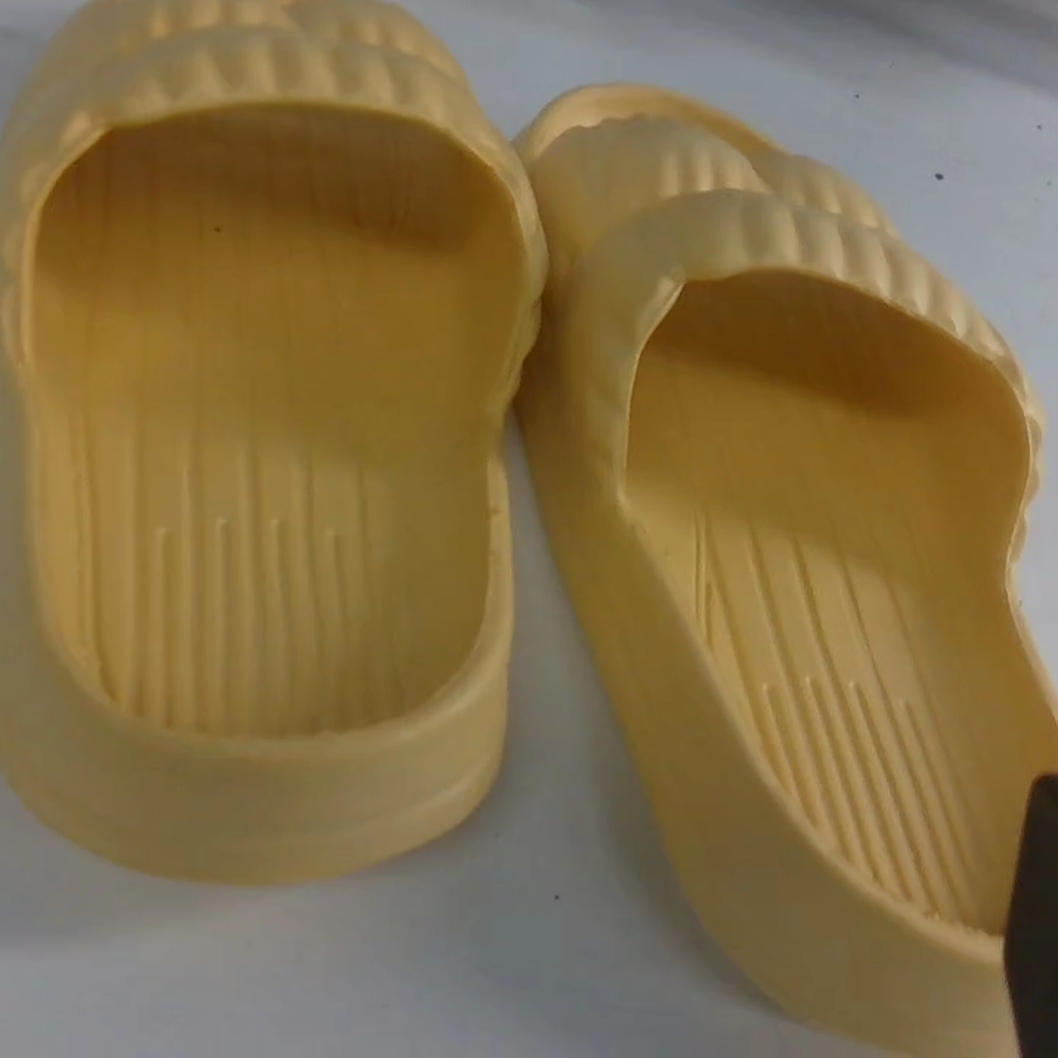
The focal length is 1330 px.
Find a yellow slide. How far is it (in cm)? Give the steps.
Position in the image: (822, 587)
Opposite edges: (571, 598), (1021, 547)
Size in pixels = √((1021 - 571)² + (598 - 547)²) = 453 px
Actual size ≈ 9.3 cm
Distance = focal length · actual size / size in pixels = 1330 · 9.3 / 453 = 27.3 cm
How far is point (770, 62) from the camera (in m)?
0.458
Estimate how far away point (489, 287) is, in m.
0.269
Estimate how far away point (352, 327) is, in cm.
27.2
